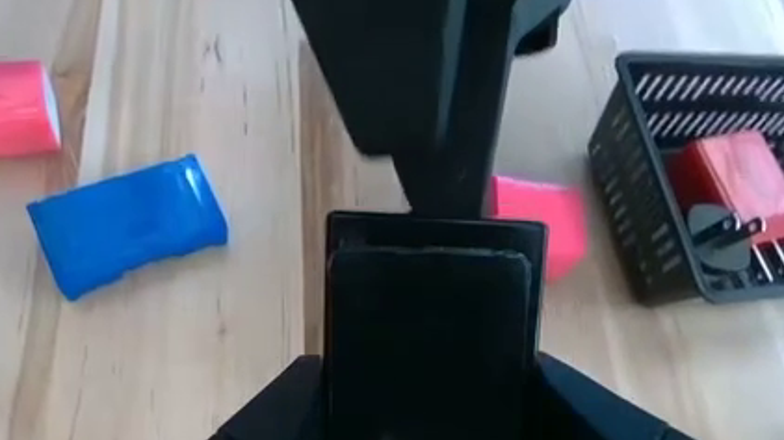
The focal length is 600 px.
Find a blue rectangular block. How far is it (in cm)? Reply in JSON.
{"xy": [138, 218], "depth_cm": 21.8}
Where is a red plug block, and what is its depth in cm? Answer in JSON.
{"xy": [532, 201], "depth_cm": 24.0}
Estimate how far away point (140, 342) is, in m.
0.218
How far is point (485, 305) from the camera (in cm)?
9.1
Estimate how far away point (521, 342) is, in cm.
9.2
